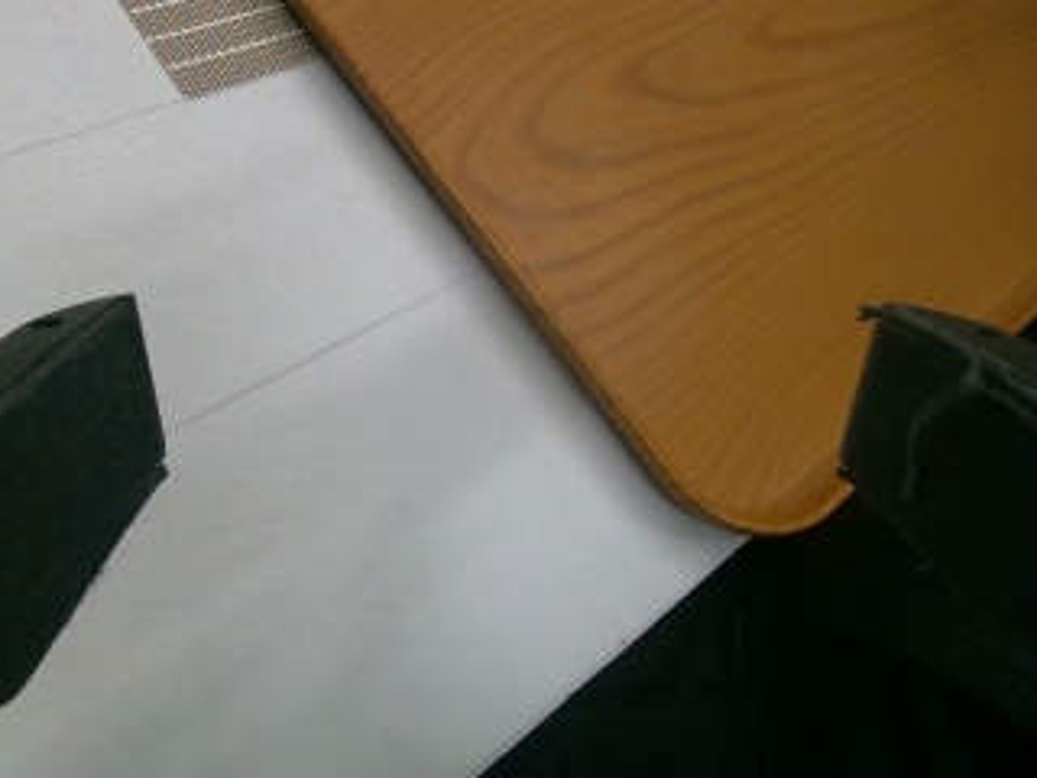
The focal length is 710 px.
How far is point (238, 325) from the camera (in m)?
0.186
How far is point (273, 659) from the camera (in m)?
0.156
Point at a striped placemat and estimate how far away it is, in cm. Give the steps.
Location: (221, 40)
Opposite edges: (150, 48), (315, 48)
Apparent size = 315 − 150 = 165 px
Actual size ≈ 5.1 cm
Distance = focal length × actual size / apparent size = 710 × 5.1 / 165 = 21.9 cm
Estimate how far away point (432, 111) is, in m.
0.225
